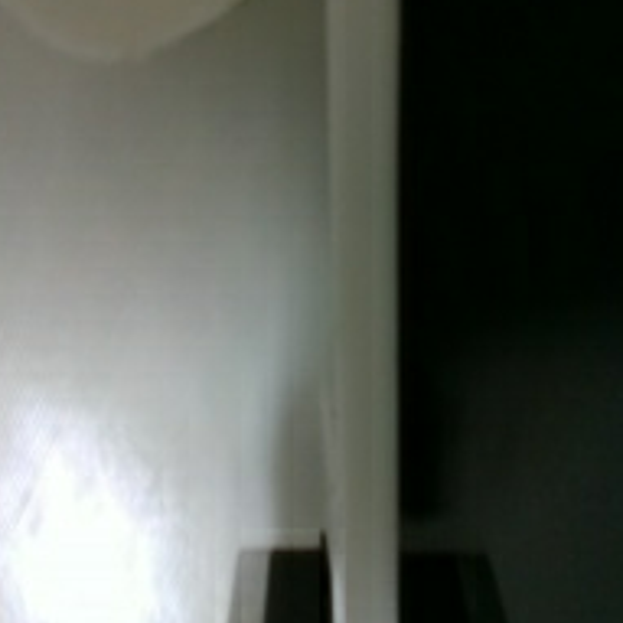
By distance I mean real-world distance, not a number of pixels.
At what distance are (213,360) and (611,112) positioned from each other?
2.48 inches

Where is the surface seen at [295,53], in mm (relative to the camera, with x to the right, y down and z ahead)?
(-2, -19, 66)

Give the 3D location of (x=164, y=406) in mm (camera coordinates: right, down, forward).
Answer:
(-21, 8, 75)

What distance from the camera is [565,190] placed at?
0.080 m

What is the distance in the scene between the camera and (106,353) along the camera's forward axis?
0.073 m

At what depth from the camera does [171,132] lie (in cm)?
6.8

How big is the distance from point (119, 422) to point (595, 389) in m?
0.076

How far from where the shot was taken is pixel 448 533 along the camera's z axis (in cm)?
9.3

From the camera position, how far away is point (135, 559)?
0.080 metres

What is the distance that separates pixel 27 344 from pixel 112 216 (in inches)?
0.65

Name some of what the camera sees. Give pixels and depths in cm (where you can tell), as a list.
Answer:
- pale panel (119, 379): 7.4 cm
- leg (363, 282)

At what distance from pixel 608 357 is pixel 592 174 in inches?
0.72

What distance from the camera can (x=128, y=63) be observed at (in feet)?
0.217

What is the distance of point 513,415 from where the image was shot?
0.288 ft

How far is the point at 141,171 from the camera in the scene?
6.9cm
